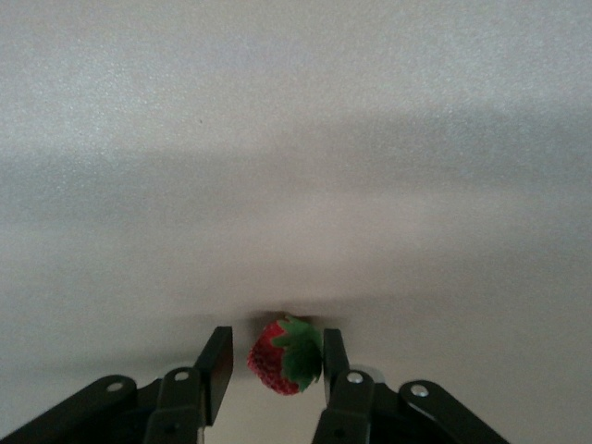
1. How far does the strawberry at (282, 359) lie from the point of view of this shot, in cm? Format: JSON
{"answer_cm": 14.8}
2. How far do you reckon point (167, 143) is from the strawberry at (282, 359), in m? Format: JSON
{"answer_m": 0.101}
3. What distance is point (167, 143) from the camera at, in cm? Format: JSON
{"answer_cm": 14.8}
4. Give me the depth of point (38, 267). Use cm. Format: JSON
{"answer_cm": 16.4}
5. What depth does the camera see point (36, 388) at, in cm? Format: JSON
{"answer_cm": 18.0}
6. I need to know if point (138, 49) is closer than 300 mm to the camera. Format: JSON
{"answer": true}
